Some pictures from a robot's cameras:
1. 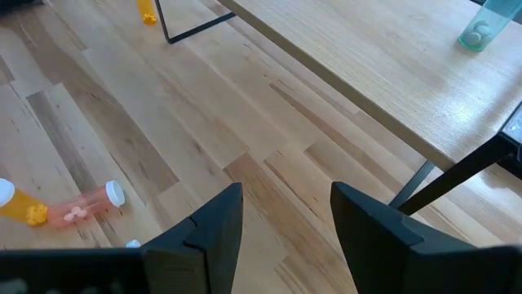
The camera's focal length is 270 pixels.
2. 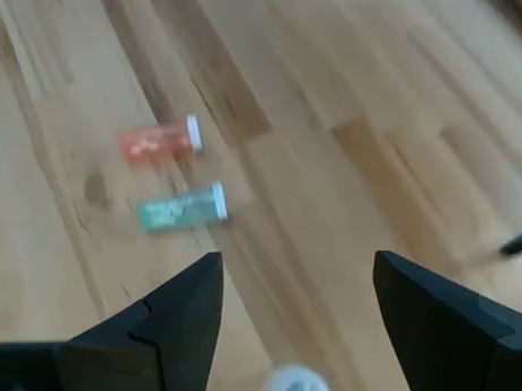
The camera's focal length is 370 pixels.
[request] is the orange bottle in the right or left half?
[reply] Left
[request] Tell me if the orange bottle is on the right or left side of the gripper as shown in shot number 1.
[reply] Left
